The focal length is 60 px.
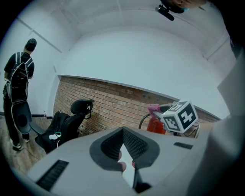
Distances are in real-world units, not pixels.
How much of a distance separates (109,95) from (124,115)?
359 millimetres

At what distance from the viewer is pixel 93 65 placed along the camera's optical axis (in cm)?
82.3

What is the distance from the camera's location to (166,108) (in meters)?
0.245

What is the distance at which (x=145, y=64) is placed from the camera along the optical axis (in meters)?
0.664

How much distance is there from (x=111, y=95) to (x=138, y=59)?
25.18 inches

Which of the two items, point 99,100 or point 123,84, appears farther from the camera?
point 99,100

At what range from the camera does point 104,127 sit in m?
0.782

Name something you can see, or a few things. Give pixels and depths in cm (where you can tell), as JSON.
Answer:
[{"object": "person", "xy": [27, 58]}, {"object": "pink cloth", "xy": [154, 110], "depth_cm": 27.1}, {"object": "extinguisher", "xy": [154, 125], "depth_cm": 31.2}]

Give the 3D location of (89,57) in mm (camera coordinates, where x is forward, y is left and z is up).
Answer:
(891, 623, 790)

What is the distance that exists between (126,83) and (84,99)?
474mm

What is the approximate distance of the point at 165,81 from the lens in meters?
0.589

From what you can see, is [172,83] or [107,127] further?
[107,127]

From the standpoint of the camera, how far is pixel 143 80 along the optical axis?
643mm

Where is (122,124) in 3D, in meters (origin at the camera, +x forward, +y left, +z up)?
(0.749, -0.005, -0.351)

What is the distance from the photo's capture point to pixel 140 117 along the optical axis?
72.5 centimetres

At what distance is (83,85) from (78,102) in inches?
28.44

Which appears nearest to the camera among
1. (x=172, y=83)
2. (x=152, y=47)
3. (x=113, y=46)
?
(x=172, y=83)

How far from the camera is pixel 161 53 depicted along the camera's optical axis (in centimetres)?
63.4
